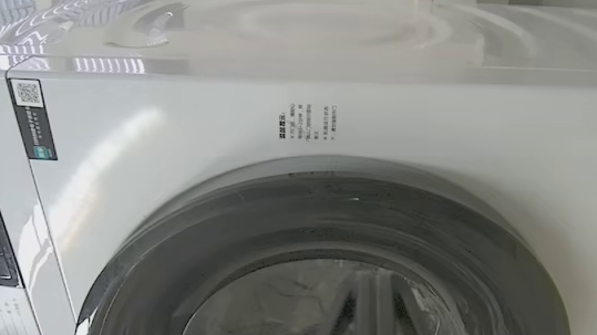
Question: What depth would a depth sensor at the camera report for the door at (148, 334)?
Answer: Around 49.4 cm.

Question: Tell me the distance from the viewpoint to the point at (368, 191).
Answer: I'd say 42.6 cm.

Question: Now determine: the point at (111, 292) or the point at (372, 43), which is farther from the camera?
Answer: The point at (372, 43) is deeper.

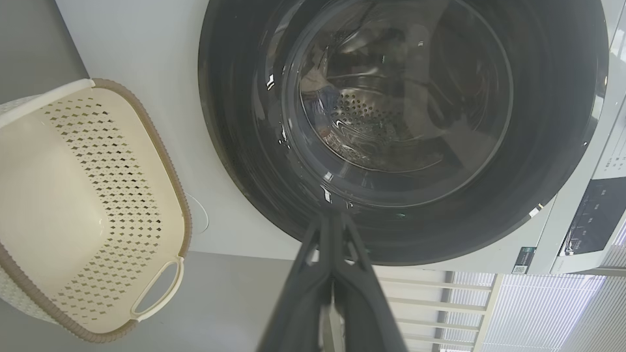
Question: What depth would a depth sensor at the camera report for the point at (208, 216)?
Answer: Around 58.3 cm.

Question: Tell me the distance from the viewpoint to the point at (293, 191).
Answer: I'd say 50.0 cm.

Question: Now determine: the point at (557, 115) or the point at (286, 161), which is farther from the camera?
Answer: The point at (286, 161) is deeper.

